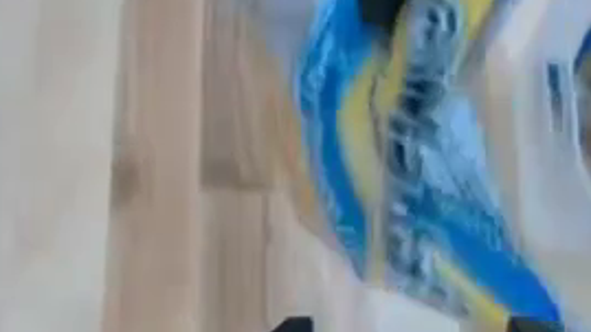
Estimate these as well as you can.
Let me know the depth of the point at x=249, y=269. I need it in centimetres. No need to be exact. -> About 35 cm.
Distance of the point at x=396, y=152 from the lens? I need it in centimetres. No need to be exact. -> The camera is 17 cm from the point at x=396, y=152.
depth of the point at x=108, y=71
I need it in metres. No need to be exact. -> 0.38 m from the camera.
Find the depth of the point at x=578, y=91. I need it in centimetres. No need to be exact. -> Its depth is about 39 cm.
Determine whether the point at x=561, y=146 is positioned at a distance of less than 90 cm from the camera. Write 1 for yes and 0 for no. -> 1
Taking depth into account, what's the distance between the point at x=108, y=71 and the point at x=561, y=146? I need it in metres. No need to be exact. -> About 0.25 m apart.
